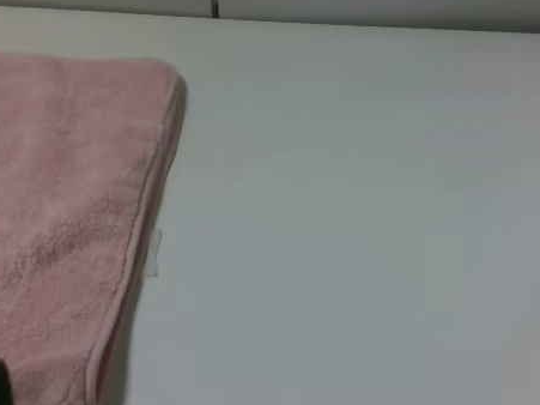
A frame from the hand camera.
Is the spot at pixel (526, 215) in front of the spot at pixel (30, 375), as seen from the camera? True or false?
False
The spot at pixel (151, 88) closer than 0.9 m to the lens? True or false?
True
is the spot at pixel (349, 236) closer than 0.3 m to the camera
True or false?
False
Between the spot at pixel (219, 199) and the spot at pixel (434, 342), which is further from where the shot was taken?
the spot at pixel (219, 199)
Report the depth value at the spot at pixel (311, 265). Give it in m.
Looks like 0.477 m.
